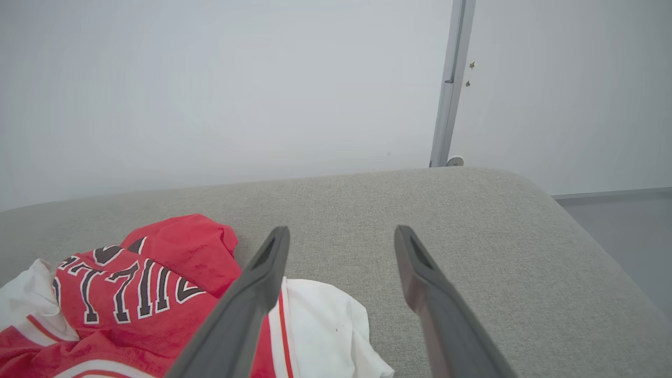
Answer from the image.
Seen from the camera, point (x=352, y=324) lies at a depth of 9.4 in.
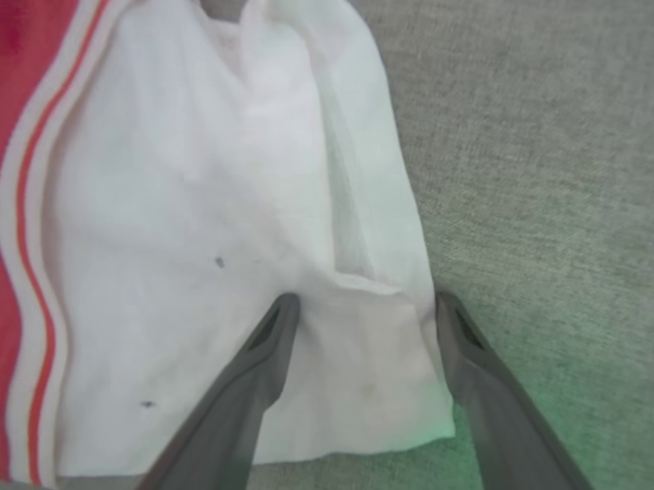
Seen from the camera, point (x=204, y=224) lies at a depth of 4.5 in.
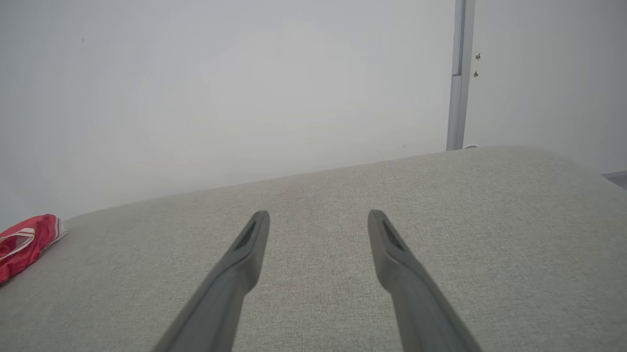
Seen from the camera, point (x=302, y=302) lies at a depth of 9.1 in.
